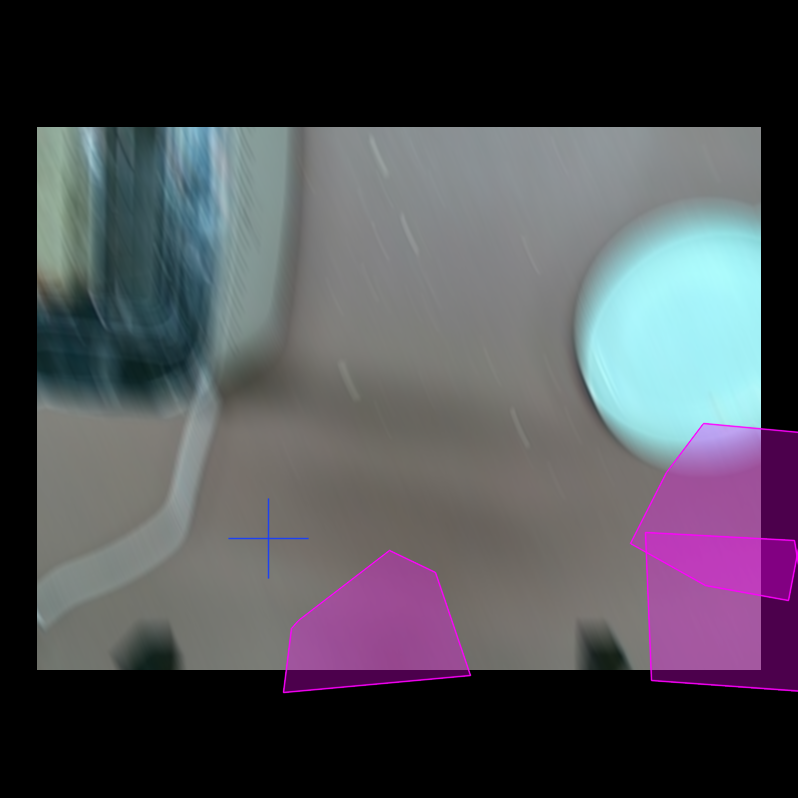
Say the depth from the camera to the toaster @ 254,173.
431 millimeters
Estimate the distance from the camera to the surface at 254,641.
654 millimeters
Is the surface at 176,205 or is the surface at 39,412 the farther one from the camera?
the surface at 39,412
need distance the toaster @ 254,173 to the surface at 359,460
267 millimeters
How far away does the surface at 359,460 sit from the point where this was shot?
603 millimeters
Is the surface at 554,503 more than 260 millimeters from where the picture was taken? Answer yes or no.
yes
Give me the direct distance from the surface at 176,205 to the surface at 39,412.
327 millimeters
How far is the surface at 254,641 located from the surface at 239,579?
65 millimeters
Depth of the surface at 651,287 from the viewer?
541 millimeters
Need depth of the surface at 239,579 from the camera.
640 millimeters
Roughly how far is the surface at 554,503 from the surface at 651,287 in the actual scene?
203 millimeters
